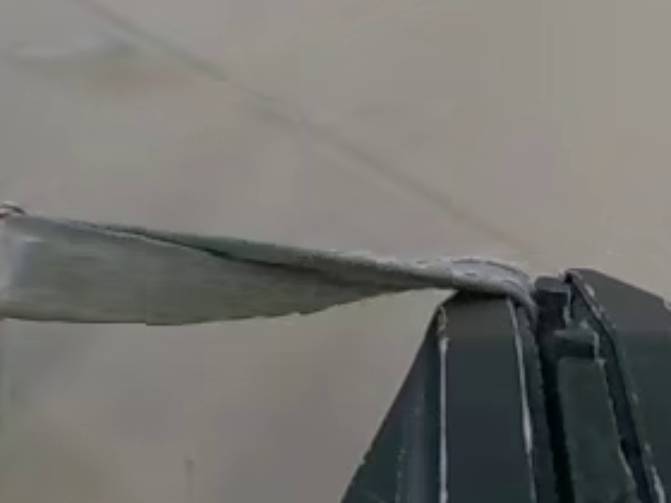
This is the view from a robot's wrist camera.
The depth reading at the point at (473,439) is 66mm.
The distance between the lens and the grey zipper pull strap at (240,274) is 92mm.
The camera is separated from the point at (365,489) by 66mm.
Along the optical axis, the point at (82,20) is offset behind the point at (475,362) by 186mm.
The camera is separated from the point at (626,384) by 71mm.
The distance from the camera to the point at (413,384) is 75mm.
